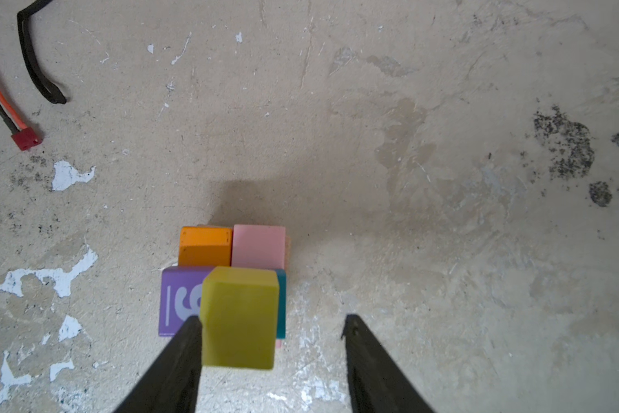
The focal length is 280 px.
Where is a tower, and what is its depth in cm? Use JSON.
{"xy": [217, 249], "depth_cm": 15.3}
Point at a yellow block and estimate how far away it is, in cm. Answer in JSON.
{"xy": [239, 316], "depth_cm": 10.2}
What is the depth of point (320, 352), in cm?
18.7
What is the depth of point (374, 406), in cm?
6.9
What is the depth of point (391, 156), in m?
0.213
